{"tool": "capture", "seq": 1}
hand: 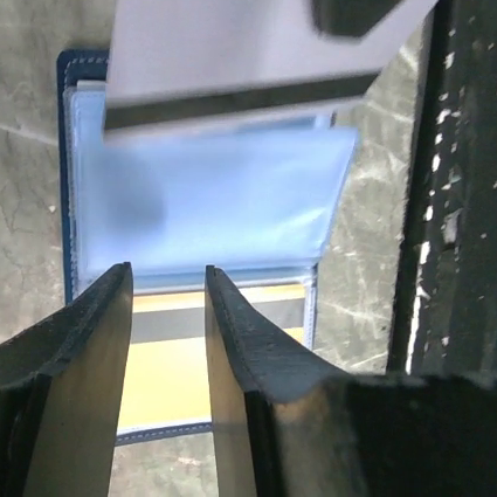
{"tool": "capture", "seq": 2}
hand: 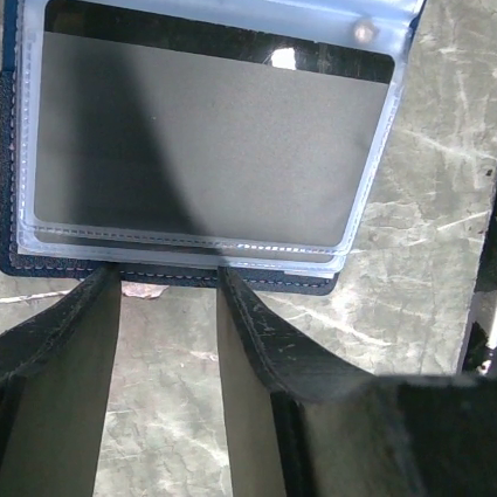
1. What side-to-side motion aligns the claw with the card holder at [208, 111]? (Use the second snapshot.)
0.011 m right
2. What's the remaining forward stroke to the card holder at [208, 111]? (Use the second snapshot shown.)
0.018 m
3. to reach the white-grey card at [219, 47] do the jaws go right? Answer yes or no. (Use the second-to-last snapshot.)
yes
